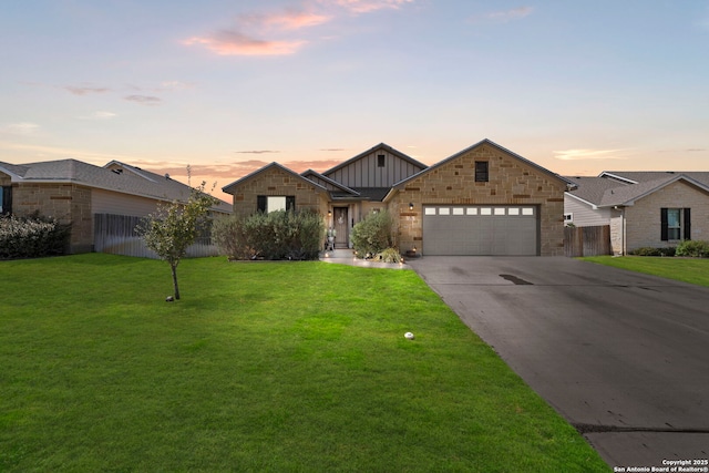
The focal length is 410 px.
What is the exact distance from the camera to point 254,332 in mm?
7766

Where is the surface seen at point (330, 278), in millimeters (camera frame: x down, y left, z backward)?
(1466, 829, -14172)

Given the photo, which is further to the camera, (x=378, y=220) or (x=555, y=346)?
(x=378, y=220)

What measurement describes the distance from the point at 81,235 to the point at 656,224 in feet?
108

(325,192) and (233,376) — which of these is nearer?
(233,376)

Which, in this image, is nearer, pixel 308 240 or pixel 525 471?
pixel 525 471

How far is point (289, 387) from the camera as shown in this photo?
5215mm

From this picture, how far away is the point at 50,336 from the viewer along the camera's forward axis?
7.57 m

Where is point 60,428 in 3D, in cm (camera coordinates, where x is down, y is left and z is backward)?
(200, 306, -424)

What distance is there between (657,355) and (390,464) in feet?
19.0

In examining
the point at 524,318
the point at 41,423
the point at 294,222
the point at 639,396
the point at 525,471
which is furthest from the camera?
the point at 294,222

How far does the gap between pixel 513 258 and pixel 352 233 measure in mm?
8326

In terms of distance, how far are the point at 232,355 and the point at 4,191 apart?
20.9 meters

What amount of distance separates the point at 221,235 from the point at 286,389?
1538 centimetres

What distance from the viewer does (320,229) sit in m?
20.1

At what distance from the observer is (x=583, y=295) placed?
469 inches

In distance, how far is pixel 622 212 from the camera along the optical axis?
2552 centimetres

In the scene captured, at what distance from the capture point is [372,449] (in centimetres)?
381

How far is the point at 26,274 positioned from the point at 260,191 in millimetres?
10269

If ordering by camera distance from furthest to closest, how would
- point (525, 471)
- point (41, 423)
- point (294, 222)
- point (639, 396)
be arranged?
point (294, 222), point (639, 396), point (41, 423), point (525, 471)

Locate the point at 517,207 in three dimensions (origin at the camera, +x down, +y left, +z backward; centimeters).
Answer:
(-157, -890, -2216)

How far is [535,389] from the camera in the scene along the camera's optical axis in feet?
17.6

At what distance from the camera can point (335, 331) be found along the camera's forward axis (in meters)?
7.84
